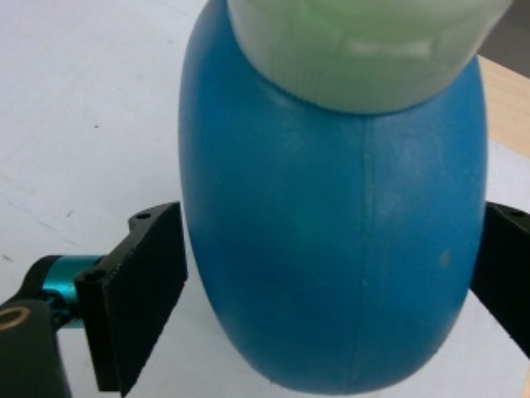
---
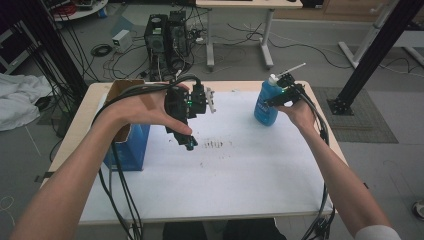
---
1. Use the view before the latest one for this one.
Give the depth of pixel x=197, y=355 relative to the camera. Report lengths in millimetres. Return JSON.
{"answer_mm": 191}
